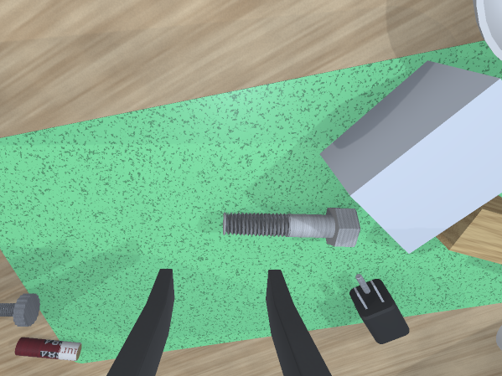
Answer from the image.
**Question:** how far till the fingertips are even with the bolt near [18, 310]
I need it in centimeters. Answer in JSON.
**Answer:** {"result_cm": 6.4}

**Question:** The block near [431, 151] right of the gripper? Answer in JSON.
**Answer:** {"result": true}

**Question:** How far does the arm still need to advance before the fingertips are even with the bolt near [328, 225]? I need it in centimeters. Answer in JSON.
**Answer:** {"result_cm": 6.9}

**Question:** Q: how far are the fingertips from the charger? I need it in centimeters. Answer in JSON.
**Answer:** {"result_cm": 15.4}

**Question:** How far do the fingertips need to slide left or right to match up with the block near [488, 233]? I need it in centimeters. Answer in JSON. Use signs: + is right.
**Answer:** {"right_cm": 15.7}

